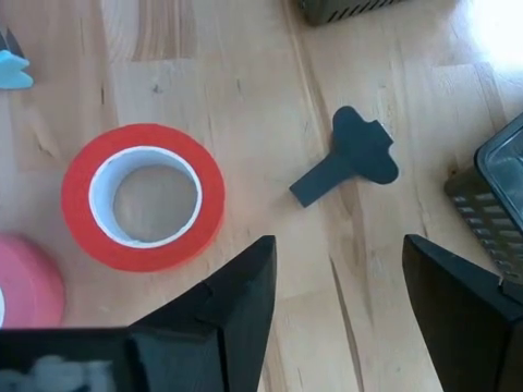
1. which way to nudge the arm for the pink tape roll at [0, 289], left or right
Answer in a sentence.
Compared with the jaws, the pink tape roll at [0, 289] is off to the left.
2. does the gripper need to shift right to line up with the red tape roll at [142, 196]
no
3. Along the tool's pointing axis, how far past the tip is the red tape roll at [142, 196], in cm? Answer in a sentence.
Looking down the gripper's axis, the fingertips are behind the red tape roll at [142, 196] by 5.8 centimeters.
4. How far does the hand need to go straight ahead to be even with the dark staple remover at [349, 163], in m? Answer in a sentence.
The forward offset of the dark staple remover at [349, 163] from the gripper's fingertips along the approach axis is 0.053 meters.
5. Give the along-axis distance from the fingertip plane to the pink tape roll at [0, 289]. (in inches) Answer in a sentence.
Only counting the approach direction, the pink tape roll at [0, 289] is forward of the fingertip plane by 0.4 inches.
